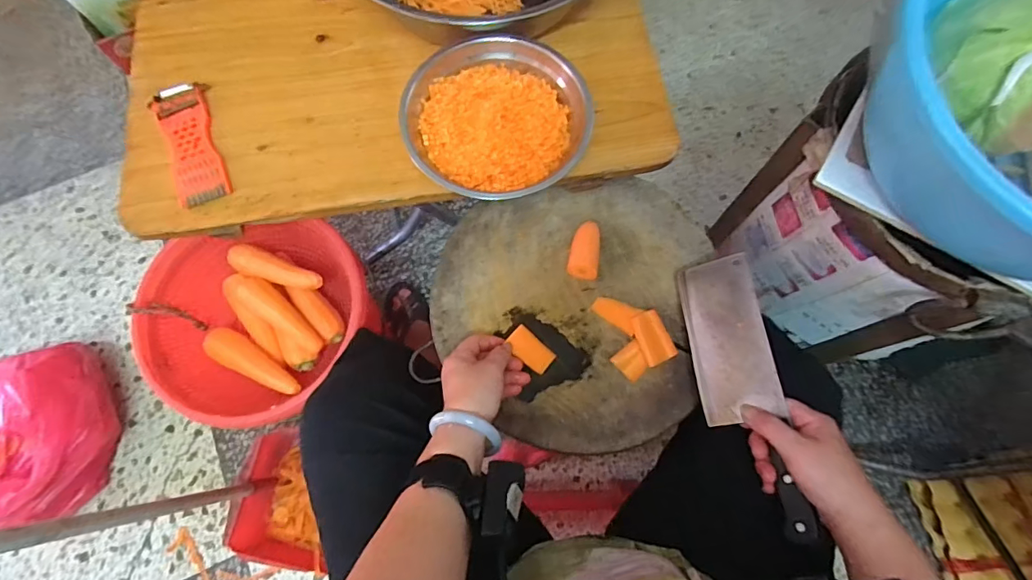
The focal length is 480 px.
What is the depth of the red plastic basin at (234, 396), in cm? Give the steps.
Opposite edges: (129, 324), (381, 324)
Actual span: about 42.2 cm
Apparent span = 381 - 129 = 252 px
Distance = focal length * actual span / apparent span = 480 * 42.2 / 252 = 80.4 cm
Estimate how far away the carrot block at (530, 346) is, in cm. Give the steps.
Opposite edges: (511, 332), (548, 367)
Actual span: about 6.1 cm
Apparent span = sqrt((548 - 511)^2 + (367 - 332)^2) = 51 px
Distance = focal length * actual span / apparent span = 480 * 6.1 / 51 = 57.4 cm
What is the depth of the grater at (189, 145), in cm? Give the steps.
Opposite edges: (173, 86), (209, 201)
Actual span: about 14.8 cm
Apparent span = sqrt((209 - 173)^2 + (201 - 86)^2) = 121 px
Distance = focal length * actual span / apparent span = 480 * 14.8 / 121 = 58.7 cm
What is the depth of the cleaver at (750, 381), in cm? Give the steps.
Opposite edges: (718, 257), (796, 544)
Actual span: about 31.7 cm
Apparent span = sqrt((796 - 718)^2 + (544 - 257)^2) = 297 px
Distance = focal length * actual span / apparent span = 480 * 31.7 / 297 = 51.2 cm
